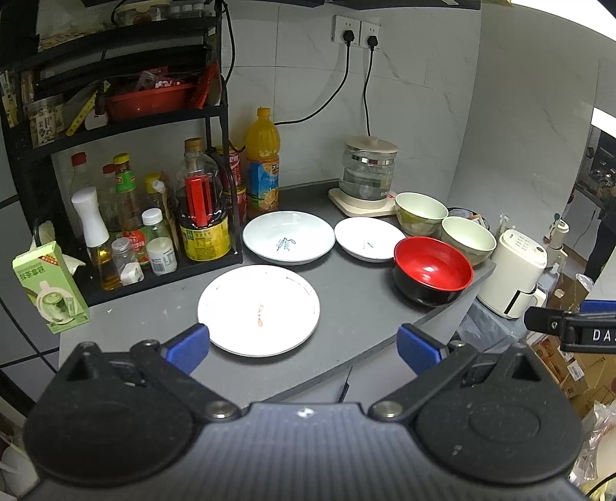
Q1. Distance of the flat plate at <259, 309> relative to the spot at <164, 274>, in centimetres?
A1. 21.1 cm

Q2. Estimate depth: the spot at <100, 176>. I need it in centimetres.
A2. 50.9 cm

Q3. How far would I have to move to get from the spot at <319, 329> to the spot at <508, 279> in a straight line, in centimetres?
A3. 71.6 cm

